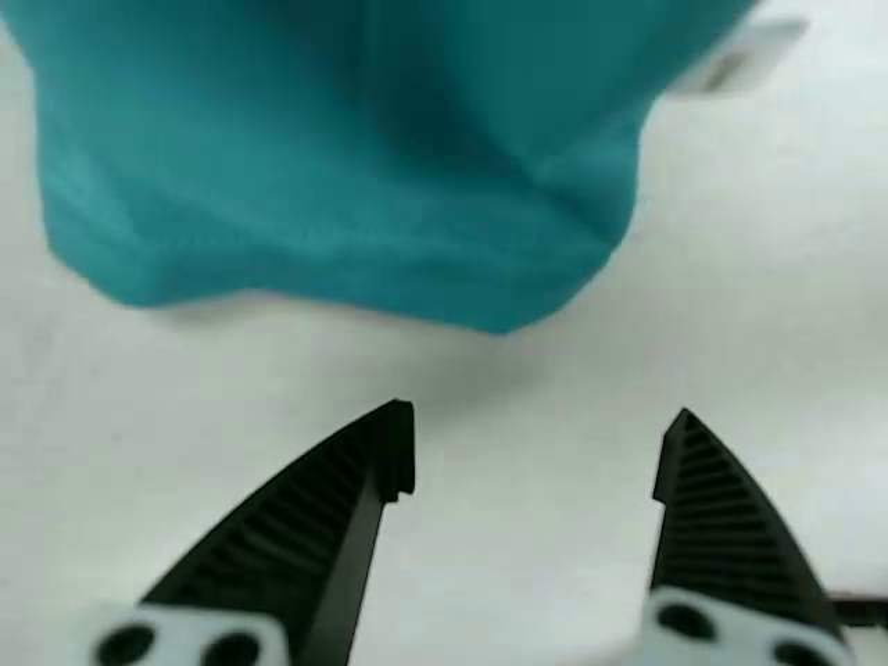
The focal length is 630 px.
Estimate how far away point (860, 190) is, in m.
0.14
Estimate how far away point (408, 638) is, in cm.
20.2
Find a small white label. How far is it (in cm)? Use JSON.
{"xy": [737, 63], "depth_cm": 12.1}
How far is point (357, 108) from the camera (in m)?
0.12
